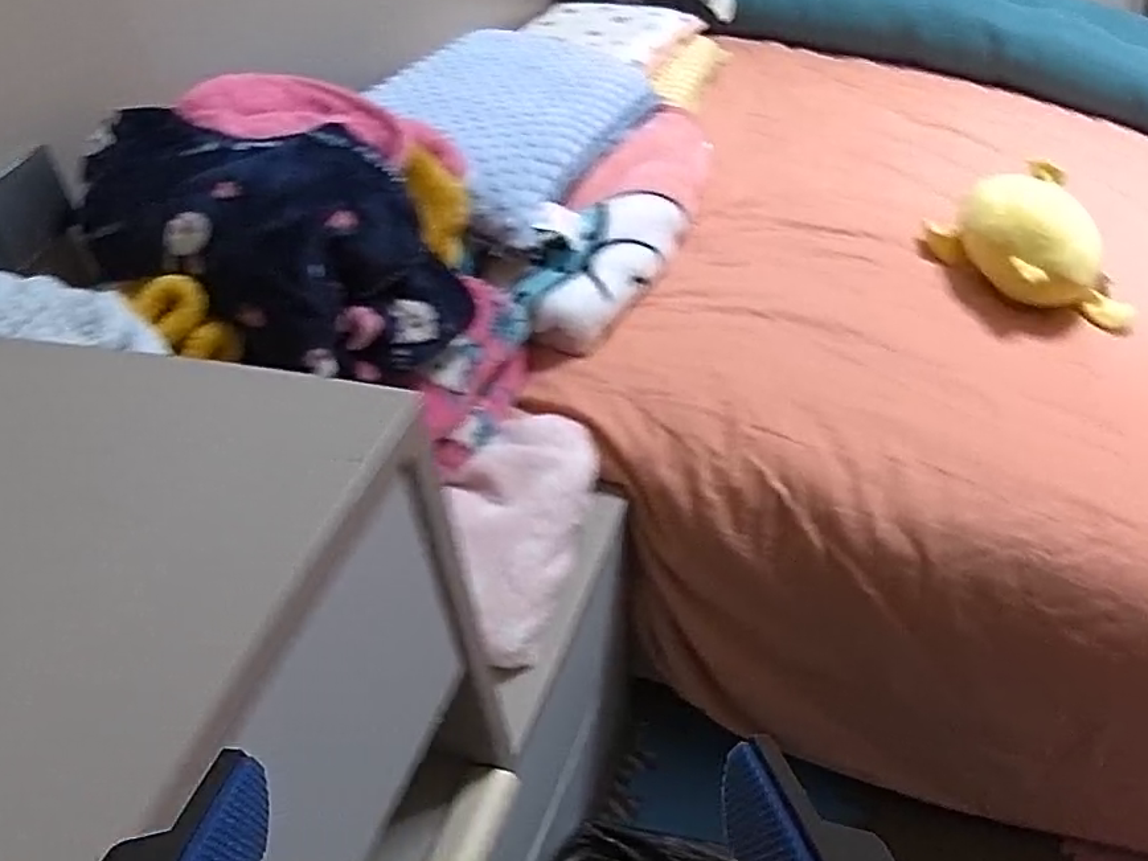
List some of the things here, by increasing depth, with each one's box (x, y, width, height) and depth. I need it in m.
1. navy blue blanket: [81, 107, 391, 271]; 0.499 m
2. yellow plush toy: [122, 272, 120, 90]; 0.517 m
3. pink cloth: [175, 73, 292, 106]; 0.586 m
4. pink cloth: [444, 415, 154, 254]; 0.640 m
5. pink cloth: [403, 276, 126, 203]; 0.648 m
6. yellow plush toy: [923, 161, 212, 171]; 0.702 m
7. light blue pillow: [368, 29, 292, 217]; 0.790 m
8. pink cloth: [565, 108, 148, 110]; 0.879 m
9. patterned pillow: [520, 3, 182, 70]; 1.165 m

